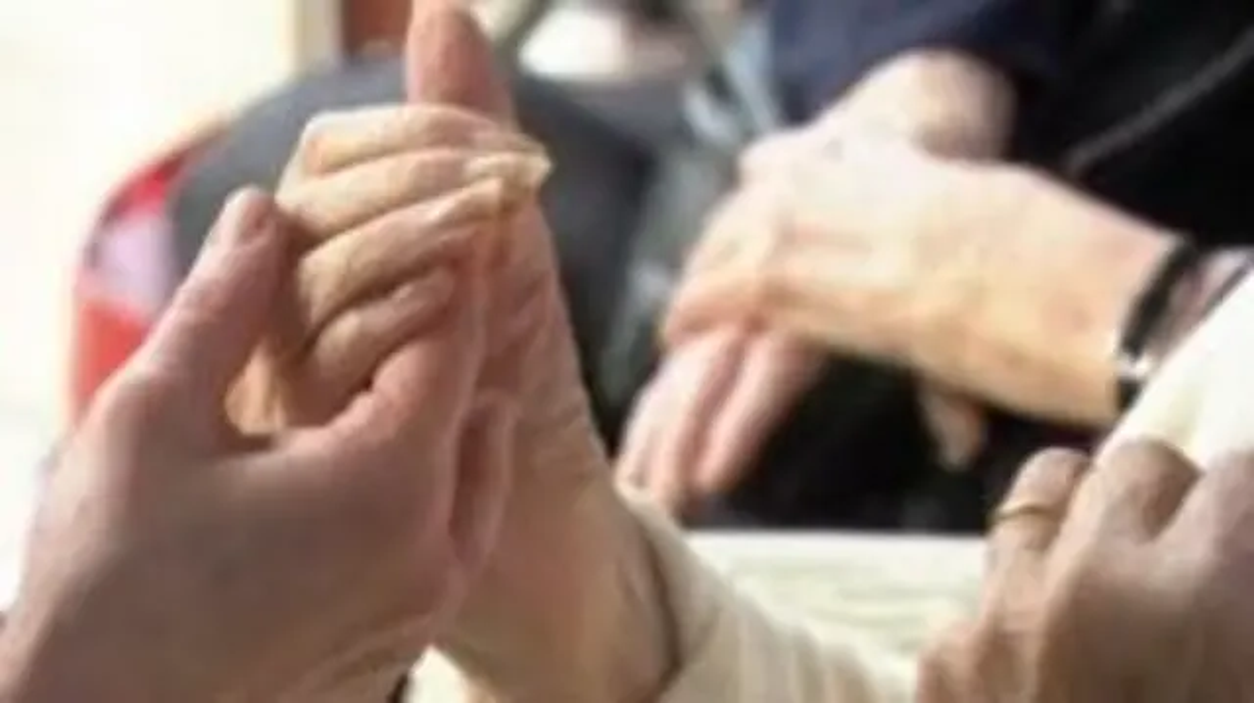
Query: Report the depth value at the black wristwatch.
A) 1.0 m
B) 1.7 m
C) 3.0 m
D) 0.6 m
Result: B
